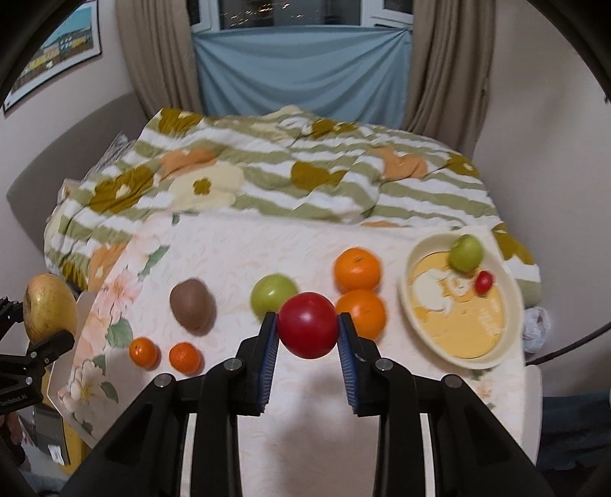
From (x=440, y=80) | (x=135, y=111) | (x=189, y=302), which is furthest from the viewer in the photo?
(x=135, y=111)

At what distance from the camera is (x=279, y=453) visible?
173mm

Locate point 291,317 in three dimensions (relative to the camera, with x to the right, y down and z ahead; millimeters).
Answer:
(-6, 25, 105)

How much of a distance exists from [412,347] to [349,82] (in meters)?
1.44

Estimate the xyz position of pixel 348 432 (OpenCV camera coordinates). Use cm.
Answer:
(4.2, 17.0, 18.5)

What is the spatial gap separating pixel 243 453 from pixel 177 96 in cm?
168.2

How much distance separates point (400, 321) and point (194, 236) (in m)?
0.33

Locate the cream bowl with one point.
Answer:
[500,343]

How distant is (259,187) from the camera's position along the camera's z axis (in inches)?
28.14

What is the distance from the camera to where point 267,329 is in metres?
0.10

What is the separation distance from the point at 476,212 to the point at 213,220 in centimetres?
79.6

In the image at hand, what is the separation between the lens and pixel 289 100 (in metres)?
1.22

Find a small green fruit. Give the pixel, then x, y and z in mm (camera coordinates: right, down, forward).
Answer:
(464, 253), at (211, -11, 260)

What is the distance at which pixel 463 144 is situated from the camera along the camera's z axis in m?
1.02

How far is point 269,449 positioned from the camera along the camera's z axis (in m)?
0.17

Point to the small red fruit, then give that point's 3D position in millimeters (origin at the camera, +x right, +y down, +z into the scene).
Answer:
(307, 324), at (1, 28, 103)

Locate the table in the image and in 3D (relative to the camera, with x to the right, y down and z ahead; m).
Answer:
[343,443], at (0.037, 0.179, 0.178)

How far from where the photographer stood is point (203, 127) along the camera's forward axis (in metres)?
0.80

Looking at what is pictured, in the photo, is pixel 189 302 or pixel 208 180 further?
pixel 208 180

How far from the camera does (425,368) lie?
22.0 centimetres

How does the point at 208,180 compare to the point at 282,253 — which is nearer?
the point at 282,253
